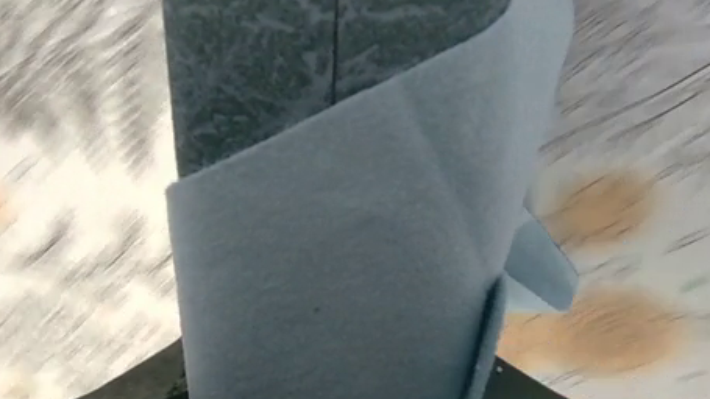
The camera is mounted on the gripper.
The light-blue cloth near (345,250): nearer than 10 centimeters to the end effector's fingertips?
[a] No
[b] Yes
b

